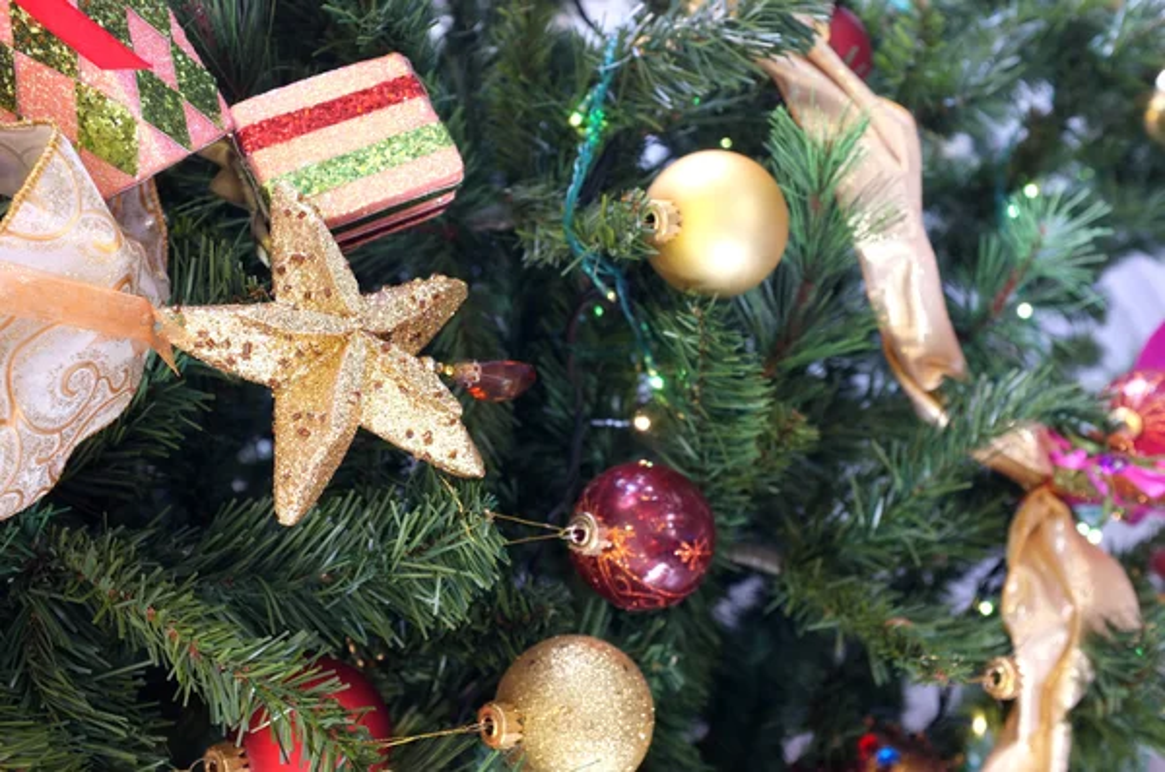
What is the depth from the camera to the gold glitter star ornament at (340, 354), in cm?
40.0
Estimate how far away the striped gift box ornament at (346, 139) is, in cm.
43.5
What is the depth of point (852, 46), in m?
0.668
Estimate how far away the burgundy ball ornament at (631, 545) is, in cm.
51.4
